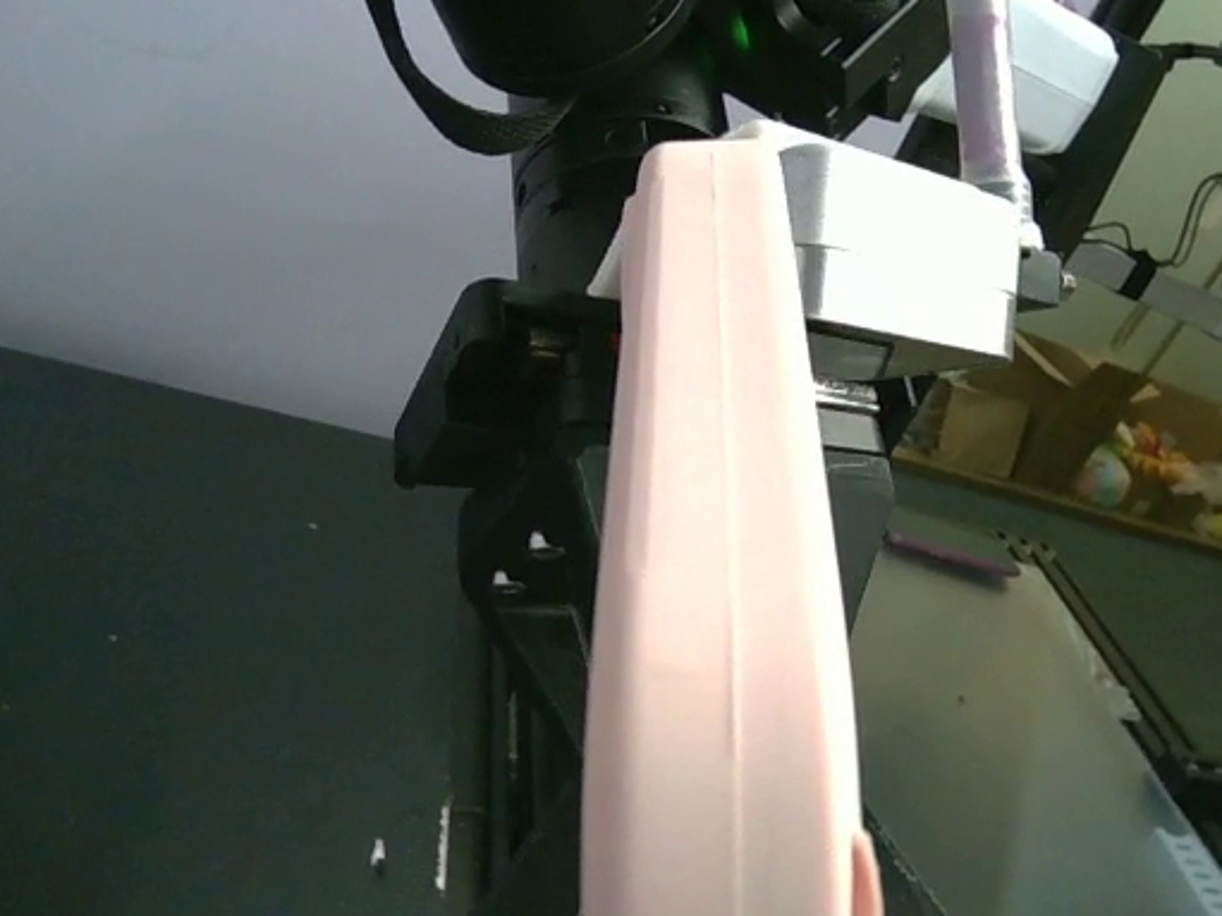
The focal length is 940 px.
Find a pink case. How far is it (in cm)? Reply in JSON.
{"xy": [730, 888], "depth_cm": 6.0}
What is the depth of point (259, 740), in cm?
44.5
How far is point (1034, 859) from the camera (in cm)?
58.4
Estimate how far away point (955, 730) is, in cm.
66.1
